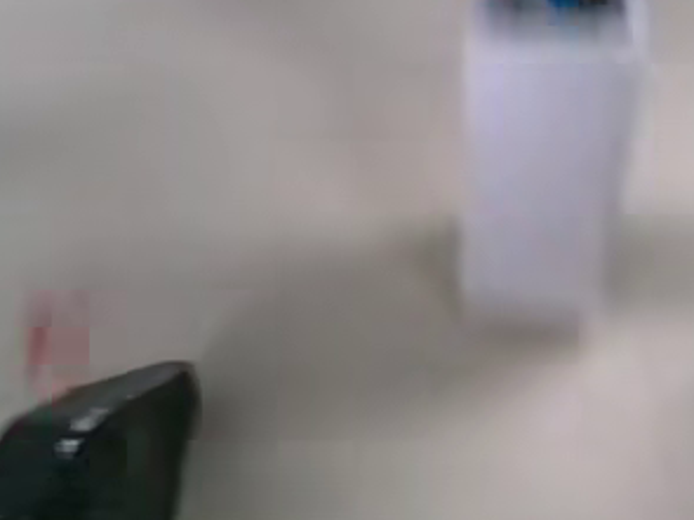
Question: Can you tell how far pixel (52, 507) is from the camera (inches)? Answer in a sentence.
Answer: I'd estimate 2.7 inches.

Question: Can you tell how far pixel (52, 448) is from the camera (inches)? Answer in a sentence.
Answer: I'd estimate 2.8 inches.

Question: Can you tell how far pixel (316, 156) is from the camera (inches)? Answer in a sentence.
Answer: I'd estimate 4.6 inches.

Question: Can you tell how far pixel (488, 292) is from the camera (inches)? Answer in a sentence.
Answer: I'd estimate 4.0 inches.

